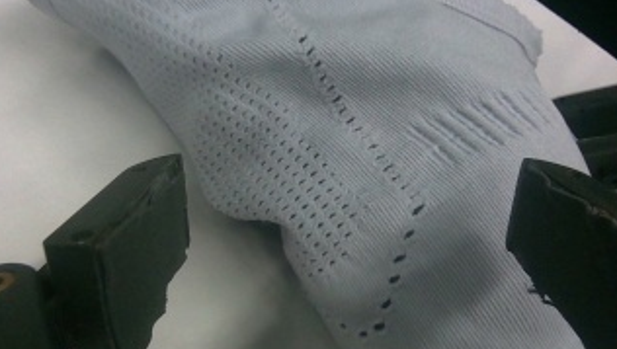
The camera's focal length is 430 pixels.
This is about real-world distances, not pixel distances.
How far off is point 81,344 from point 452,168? Approx. 104 mm
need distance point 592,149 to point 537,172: Approx. 93 mm
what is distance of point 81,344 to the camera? Approx. 67 mm
